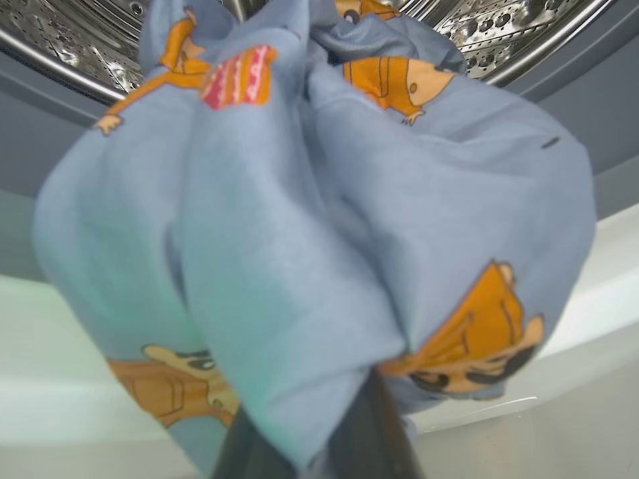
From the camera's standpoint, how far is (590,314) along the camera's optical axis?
15.2 centimetres

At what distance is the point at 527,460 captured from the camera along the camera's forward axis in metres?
0.36

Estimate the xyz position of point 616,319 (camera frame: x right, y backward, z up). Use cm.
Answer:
(14.3, -15.0, -3.8)

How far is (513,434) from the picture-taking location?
0.37 m

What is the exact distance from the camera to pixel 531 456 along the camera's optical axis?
0.36 m

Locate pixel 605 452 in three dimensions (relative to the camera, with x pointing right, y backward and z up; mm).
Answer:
(343, -370, -257)

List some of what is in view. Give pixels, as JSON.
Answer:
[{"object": "clothes", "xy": [314, 233]}]

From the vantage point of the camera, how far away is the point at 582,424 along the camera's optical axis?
39.0cm

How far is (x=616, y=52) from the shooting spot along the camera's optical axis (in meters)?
0.11

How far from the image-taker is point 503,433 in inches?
14.70

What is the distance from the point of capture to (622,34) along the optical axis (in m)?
0.11
